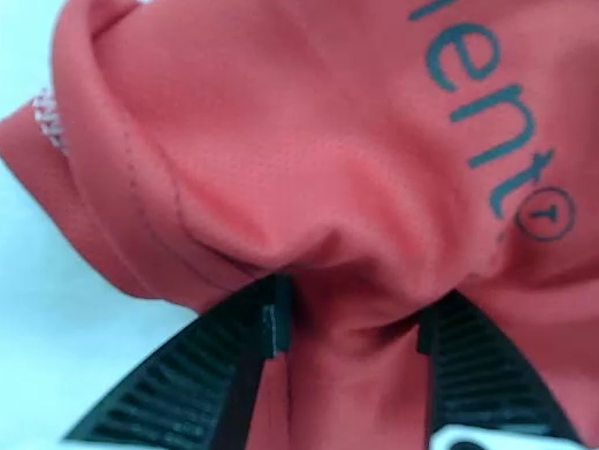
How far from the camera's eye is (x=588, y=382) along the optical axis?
0.14 metres

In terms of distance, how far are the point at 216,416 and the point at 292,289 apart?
43mm

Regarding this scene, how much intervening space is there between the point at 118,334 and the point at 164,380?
3.6cm

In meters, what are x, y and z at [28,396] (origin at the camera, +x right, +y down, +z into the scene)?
(-0.065, 0.041, 0.128)

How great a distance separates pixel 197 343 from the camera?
102 millimetres

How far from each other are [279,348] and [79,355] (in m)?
0.05

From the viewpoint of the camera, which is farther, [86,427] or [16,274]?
[16,274]

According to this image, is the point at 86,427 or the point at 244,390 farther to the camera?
the point at 244,390

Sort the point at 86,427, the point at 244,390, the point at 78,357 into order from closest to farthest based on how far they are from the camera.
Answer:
the point at 86,427, the point at 244,390, the point at 78,357

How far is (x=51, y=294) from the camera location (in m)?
0.12

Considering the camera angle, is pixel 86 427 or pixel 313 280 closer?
pixel 86 427

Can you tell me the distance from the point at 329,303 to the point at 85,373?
6.0 centimetres

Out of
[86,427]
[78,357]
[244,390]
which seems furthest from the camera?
[78,357]

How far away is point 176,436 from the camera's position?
0.273 feet

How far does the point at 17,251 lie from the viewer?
0.11 metres

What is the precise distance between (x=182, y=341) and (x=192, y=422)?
0.79 inches

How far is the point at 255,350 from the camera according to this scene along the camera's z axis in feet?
0.36

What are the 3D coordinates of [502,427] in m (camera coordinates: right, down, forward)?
(0.032, 0.032, 0.082)

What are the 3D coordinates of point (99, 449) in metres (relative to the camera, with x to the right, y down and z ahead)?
(-0.029, 0.032, 0.076)

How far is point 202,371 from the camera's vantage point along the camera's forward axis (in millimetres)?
96

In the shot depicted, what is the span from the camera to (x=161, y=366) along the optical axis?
96mm

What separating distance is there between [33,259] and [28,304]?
1.2cm

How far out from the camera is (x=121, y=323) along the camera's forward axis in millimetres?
122
